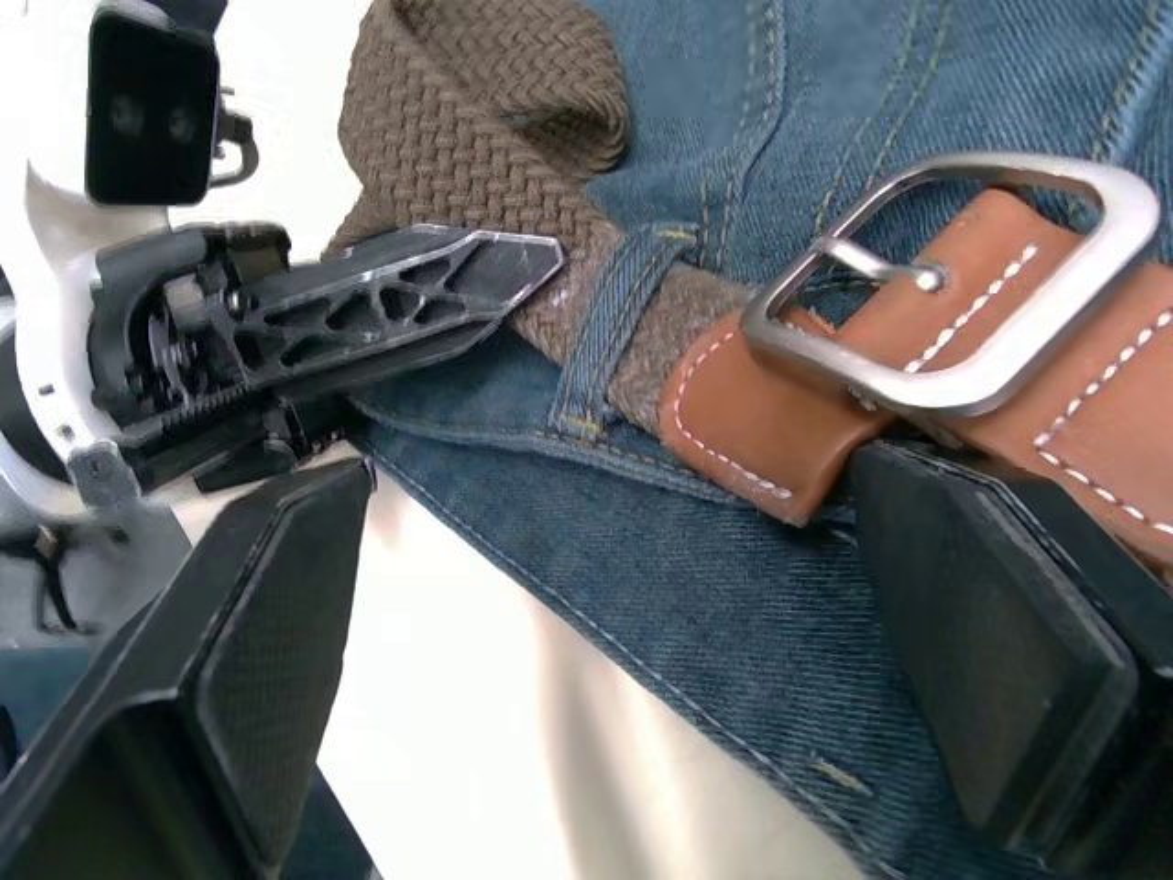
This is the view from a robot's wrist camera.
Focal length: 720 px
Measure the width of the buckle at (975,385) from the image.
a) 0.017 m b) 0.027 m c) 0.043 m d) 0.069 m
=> c)
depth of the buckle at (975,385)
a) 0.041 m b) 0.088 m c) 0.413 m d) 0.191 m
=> b)
